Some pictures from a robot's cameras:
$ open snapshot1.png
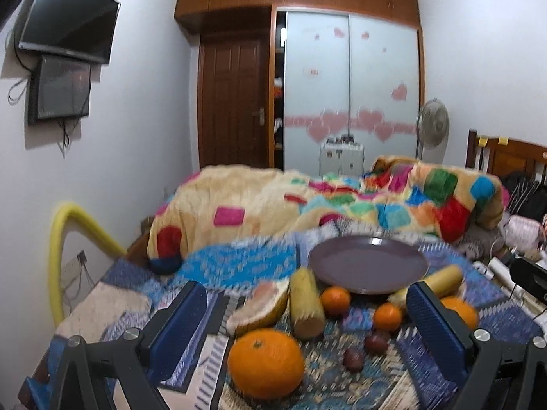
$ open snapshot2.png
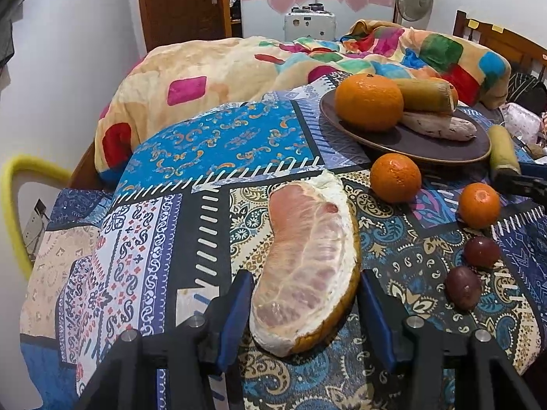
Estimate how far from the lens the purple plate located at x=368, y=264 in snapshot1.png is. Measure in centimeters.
approx. 37.9 cm
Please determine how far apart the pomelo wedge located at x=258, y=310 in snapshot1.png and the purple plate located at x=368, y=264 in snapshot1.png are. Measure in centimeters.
approx. 19.8 cm
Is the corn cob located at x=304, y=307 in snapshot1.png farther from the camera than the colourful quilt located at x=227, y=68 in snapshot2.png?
no
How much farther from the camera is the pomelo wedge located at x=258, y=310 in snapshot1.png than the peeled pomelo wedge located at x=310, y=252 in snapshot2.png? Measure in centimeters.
14.7 cm
